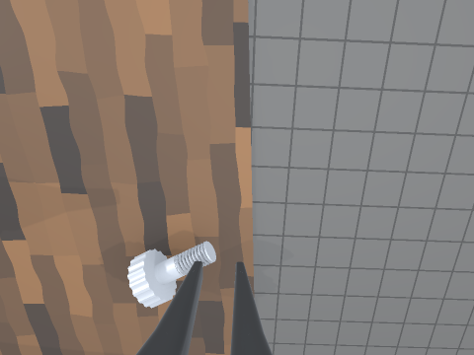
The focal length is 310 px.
the bolt side-to-side offset from the gripper axis: 5.0 cm to the left
tool tip to pixel x=467, y=126 along axis: 8.8 cm
the bolt forward offset from the fingertips along the approach axis: 6.1 cm
jaw alignment to pixel x=367, y=125: 9.3 cm to the right / 4.5 cm up
Euclidean distance to pixel x=48, y=264 from fingertips: 18.0 cm
left or right from the gripper to pixel x=467, y=126: right
